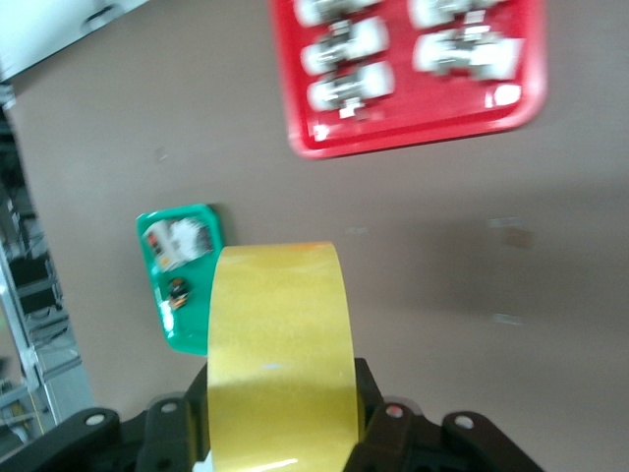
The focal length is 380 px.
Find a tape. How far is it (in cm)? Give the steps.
Position in the image: (282, 407)
Edge pixels: (208, 361), (352, 356)
Apparent span = sqrt((352 - 208)**2 + (361 - 356)**2) = 144 px
True span ~ 4.9 cm
Distance from the camera = focal length * true span / apparent span = 380 * 4.9 / 144 = 12.9 cm
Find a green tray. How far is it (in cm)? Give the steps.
Position in the image: (184, 324)
Edge pixels: (174, 208), (201, 354)
Apparent span = sqrt((201 - 174)**2 + (354 - 208)**2) = 148 px
True span ~ 32.7 cm
Distance from the camera = focal length * true span / apparent span = 380 * 32.7 / 148 = 84.0 cm
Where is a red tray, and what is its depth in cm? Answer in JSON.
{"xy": [428, 108], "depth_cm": 48.5}
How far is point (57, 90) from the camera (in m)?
0.97
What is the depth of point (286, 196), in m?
0.65
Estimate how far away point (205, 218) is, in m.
0.74
